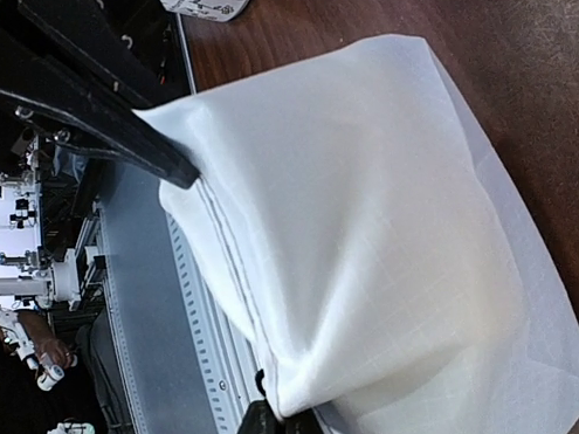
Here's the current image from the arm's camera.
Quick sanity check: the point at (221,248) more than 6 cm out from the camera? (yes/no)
Yes.
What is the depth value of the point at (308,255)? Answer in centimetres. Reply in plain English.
Looks like 8.9 cm.
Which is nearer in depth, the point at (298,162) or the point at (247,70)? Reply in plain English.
The point at (298,162), it seems.
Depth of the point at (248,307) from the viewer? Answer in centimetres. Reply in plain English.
Looks like 9.4 cm.
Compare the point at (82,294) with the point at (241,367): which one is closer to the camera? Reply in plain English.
The point at (241,367) is nearer the lens.
